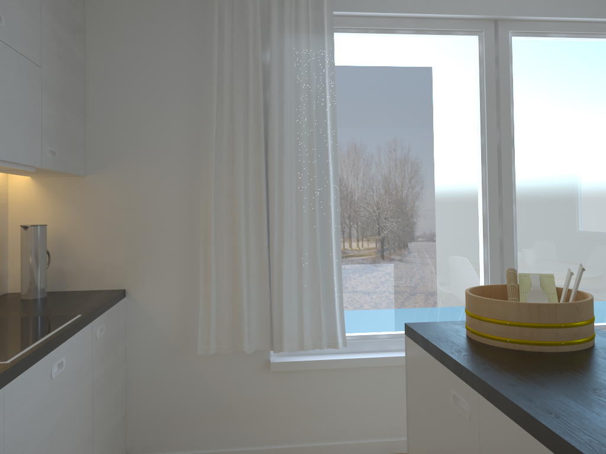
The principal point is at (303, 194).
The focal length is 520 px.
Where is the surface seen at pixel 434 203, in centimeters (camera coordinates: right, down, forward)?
(77, 6, 306)

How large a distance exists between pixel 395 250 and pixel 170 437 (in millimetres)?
1583

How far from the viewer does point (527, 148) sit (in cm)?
313

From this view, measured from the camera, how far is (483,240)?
10.1 ft

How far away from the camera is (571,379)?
125cm

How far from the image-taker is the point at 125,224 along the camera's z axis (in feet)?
9.12

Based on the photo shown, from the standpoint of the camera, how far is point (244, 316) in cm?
271

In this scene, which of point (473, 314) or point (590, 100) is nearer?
point (473, 314)

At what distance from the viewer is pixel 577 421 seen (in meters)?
1.01

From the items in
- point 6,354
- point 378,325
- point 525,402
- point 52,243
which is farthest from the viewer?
point 378,325

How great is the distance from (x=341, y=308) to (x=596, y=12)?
230 cm

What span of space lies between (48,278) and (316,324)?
1420mm

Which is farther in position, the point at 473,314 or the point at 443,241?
the point at 443,241

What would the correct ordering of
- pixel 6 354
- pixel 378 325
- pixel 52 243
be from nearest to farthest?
pixel 6 354 → pixel 52 243 → pixel 378 325

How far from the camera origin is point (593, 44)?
3.20 metres

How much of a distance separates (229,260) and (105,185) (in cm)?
77

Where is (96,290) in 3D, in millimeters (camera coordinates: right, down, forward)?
(-1083, 506, 2743)

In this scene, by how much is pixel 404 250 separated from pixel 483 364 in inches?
65.5

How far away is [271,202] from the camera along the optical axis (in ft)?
9.06

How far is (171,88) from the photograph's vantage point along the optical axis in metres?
2.82

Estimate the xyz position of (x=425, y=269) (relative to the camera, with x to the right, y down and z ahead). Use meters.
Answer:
(0.71, 0.44, 3.05)

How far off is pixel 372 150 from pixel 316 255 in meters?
0.71

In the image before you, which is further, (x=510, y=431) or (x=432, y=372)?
(x=432, y=372)
